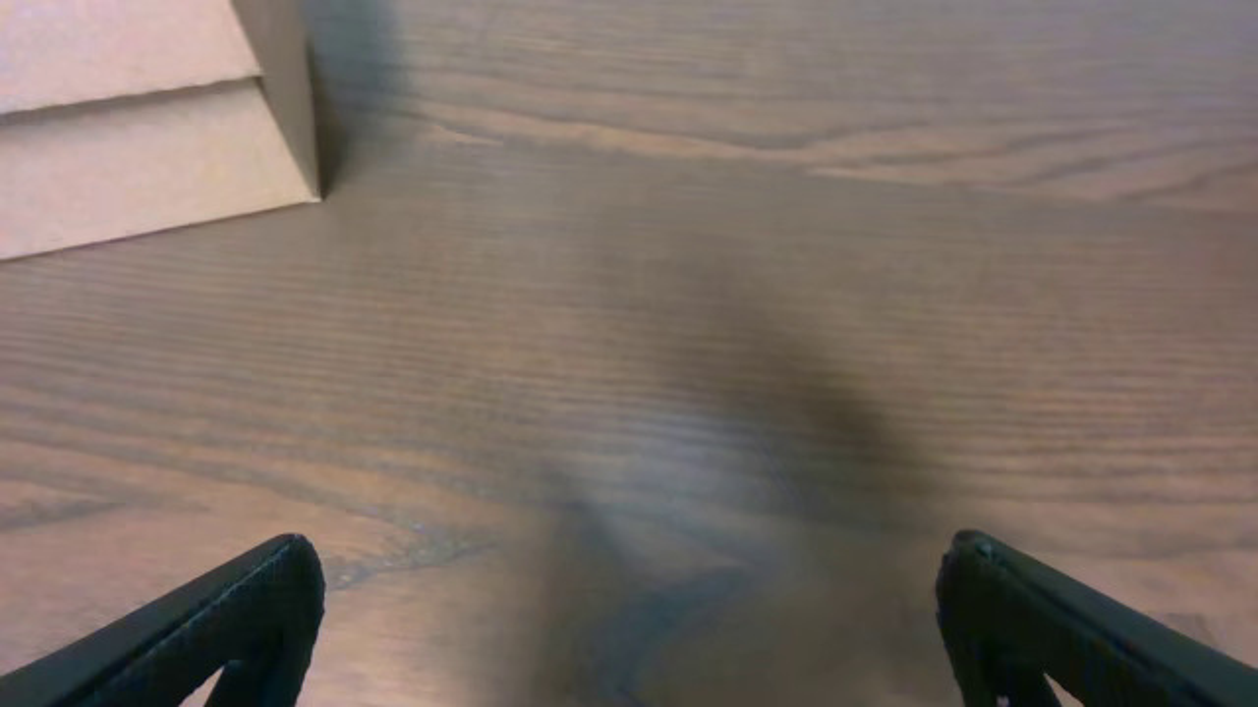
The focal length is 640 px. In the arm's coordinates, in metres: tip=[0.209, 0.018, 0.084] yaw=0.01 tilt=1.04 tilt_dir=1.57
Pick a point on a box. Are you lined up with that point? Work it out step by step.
Box: pixel (160, 120)
Where the gripper would land if it went straight down: (613, 679)
Gap right in the picture ≈ -0.162 m
Gap up in the picture ≈ 0.165 m
Picture right, in the arm's axes = (cos(yaw), sin(yaw)) = (cos(0.01), sin(0.01)) = (1.000, 0.010)
Picture up, in the arm's axes = (-sin(yaw), cos(yaw)) = (-0.010, 1.000)
Move = gap right × picture right + gap up × picture up = -0.162 × (1.000, 0.010) + 0.165 × (-0.010, 1.000) = (-0.164, 0.163) m
Target = tip + move = (0.209, 0.018) + (-0.164, 0.163) = (0.045, 0.181) m
Length of the move = √((-0.164)² + 0.163²) = 0.231 m
Lined up (within 0.02 m)? 0.231 ≥ 0.02, so no
